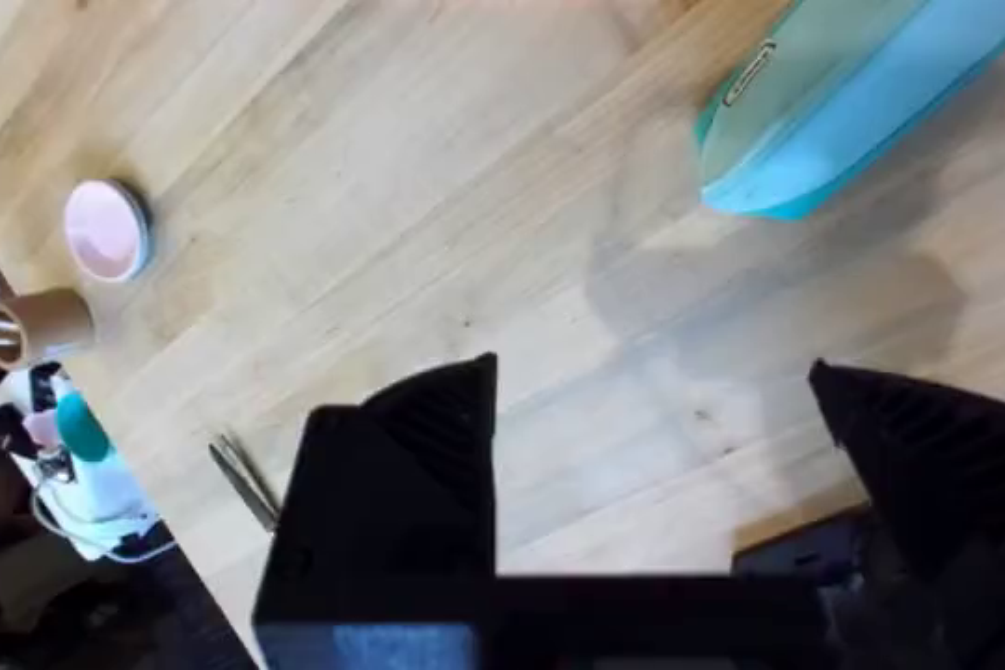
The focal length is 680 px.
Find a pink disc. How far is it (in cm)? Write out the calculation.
Location: (105, 227)
Edge pixels: (107, 179), (107, 281)
Apparent span = 281 - 179 = 102 px
Actual span ~ 8.3 cm
Distance = focal length * actual span / apparent span = 680 * 8.3 / 102 = 55.3 cm
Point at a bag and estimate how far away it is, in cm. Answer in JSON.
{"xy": [858, 84], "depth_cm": 27.4}
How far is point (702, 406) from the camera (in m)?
0.411
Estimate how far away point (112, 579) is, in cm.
188.8
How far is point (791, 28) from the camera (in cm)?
31.6
